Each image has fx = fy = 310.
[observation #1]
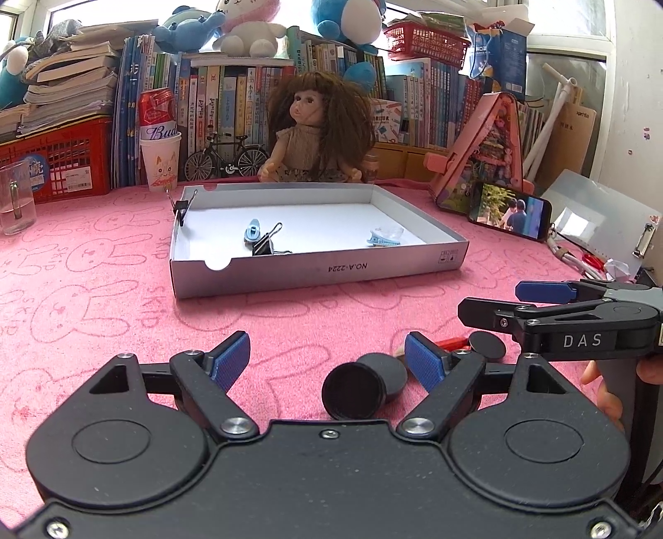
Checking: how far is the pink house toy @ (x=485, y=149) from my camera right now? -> Around 48.4 cm.
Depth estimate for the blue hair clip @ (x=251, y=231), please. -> Around 32.2 cm.
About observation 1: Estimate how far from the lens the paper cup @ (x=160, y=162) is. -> Around 44.0 cm.
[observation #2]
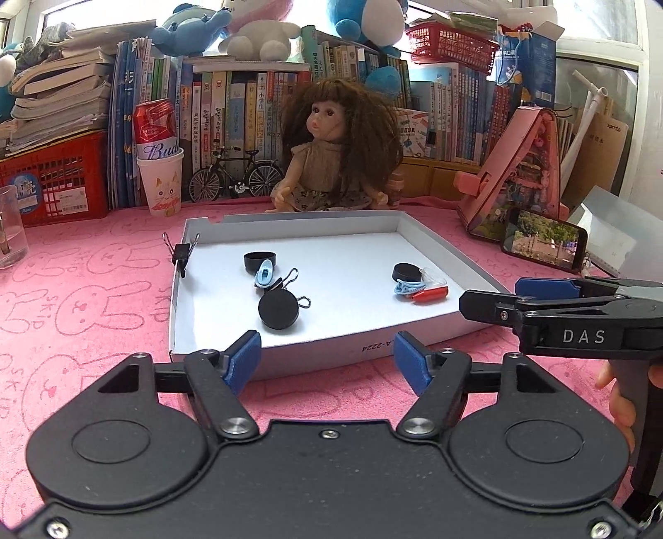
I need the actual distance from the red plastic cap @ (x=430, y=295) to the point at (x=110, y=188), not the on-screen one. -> Around 52.1 cm.
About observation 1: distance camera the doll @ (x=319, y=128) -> Around 49.6 cm.
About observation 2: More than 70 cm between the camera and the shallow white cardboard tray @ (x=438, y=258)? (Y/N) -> N.
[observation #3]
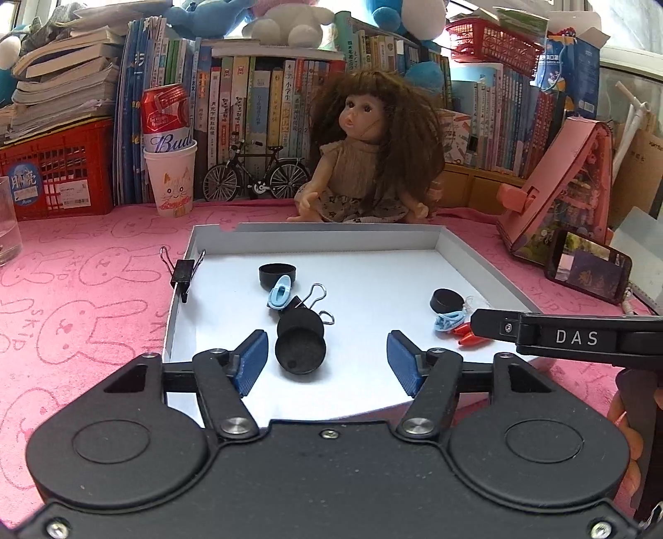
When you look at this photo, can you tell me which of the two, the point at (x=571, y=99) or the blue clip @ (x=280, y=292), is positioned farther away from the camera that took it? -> The point at (x=571, y=99).
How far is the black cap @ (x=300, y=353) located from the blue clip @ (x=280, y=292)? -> Around 6.8 cm.
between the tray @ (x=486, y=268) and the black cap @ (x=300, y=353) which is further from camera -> The tray.
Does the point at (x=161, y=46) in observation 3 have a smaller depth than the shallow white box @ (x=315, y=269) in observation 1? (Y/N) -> N.
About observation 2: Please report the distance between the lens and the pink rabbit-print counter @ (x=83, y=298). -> Around 23.4 cm.
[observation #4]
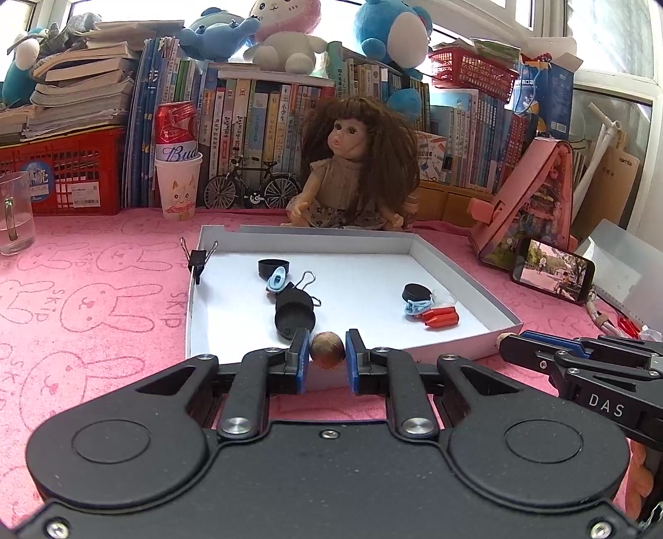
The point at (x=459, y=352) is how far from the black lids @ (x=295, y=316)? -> Around 14.0 cm.
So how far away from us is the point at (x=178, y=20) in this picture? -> Around 35.9 cm.
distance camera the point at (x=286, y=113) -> Around 49.8 cm.
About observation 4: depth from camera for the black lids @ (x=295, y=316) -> Around 24.8 cm.
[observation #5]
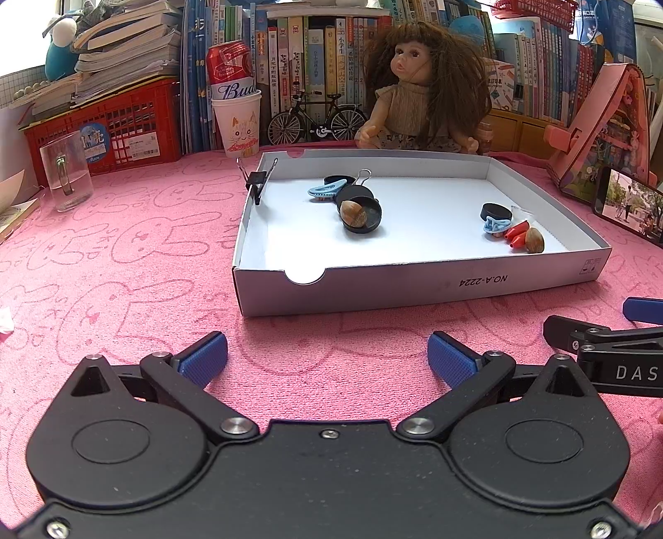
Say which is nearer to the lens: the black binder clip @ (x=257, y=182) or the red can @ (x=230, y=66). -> The black binder clip.
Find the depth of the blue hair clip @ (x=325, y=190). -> Around 29.2 cm.
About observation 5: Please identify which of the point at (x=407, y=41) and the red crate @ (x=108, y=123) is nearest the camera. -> The point at (x=407, y=41).
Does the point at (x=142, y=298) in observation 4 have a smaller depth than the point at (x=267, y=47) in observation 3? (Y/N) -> Y.
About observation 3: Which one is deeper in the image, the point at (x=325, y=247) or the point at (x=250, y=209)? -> The point at (x=250, y=209).
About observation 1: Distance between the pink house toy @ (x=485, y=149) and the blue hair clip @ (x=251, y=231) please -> Around 43.4 cm.
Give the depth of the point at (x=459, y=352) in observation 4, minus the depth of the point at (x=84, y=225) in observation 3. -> -10.5 cm.
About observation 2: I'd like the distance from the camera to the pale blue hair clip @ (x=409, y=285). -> Around 29.8 cm.
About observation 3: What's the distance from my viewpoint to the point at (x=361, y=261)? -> Around 33.3 cm.
